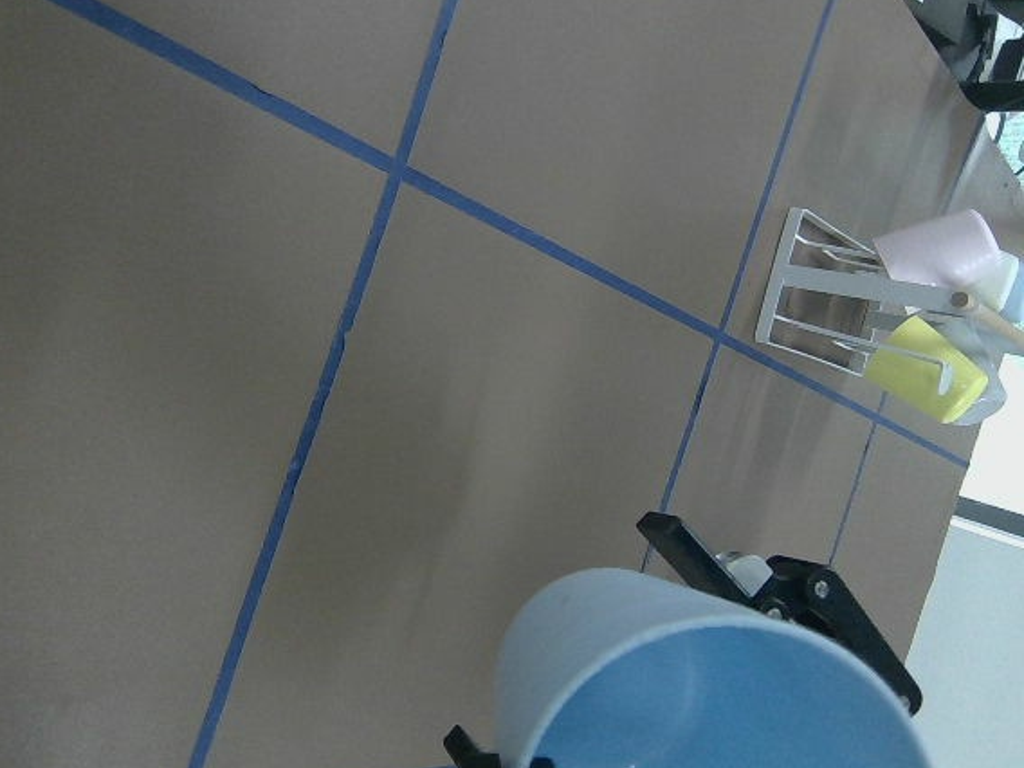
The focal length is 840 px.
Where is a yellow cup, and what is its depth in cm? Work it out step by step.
Pixel: (909, 377)
Edges: (906, 401), (950, 343)
Apparent span = sqrt((950 - 906)^2 + (401 - 343)^2) = 73 px
True span ≈ 6.5 cm
Distance = focal length * true span / apparent span = 840 * 6.5 / 73 = 74.8 cm
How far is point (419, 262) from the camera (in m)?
0.52
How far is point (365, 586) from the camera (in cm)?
54.5
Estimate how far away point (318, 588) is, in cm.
52.1
